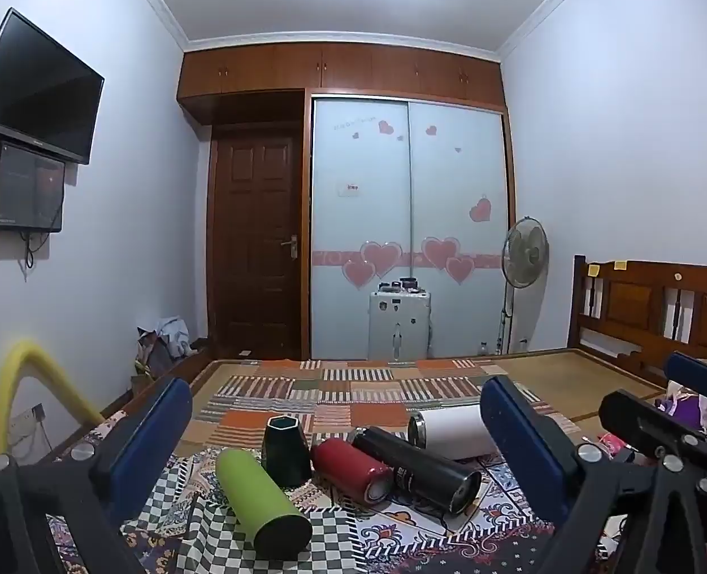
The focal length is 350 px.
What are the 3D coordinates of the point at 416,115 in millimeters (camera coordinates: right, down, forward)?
(471, -1248, 2300)

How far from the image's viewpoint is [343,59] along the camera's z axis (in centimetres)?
218.9

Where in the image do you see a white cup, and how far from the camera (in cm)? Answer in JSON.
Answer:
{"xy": [452, 432], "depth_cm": 45.6}

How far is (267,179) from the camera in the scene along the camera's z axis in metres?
2.860

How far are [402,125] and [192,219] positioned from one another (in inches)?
75.29

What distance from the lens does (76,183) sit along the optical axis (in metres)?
1.152

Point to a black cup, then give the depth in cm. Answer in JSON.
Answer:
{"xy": [418, 469], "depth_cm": 38.3}

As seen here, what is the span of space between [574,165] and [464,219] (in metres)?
0.932

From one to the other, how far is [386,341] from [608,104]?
1.864 m

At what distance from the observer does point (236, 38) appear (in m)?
2.061

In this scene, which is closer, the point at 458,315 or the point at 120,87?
the point at 120,87

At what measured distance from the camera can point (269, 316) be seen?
2962mm

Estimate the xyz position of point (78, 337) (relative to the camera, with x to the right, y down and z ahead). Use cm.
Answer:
(-126.1, 24.2, 121.8)

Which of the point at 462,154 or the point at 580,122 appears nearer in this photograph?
the point at 580,122

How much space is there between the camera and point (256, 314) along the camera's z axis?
2959 millimetres

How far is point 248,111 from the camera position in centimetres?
254.1

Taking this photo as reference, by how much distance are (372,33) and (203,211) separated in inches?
81.96

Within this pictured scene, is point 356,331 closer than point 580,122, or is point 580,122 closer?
point 580,122

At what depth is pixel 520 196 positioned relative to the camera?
7.594 ft

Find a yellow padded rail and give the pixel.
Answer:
(25,352)

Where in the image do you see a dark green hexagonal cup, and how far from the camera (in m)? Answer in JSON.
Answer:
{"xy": [287, 449], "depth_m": 0.425}

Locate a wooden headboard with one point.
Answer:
(675, 305)

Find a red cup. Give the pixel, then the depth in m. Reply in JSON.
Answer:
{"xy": [350, 467], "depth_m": 0.394}
